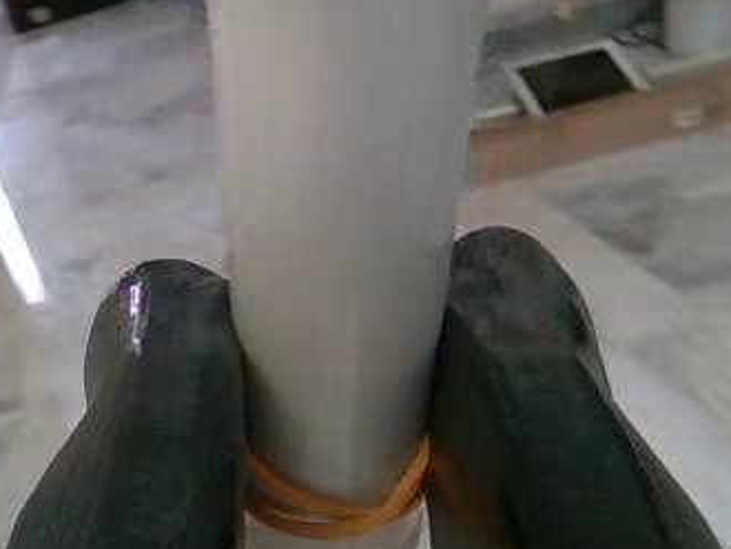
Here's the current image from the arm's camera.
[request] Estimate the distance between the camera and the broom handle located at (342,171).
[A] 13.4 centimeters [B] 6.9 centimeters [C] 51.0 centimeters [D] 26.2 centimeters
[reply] B
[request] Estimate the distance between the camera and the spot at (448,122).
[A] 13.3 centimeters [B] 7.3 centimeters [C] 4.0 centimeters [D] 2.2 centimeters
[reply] B
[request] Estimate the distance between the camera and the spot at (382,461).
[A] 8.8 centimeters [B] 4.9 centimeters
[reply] A
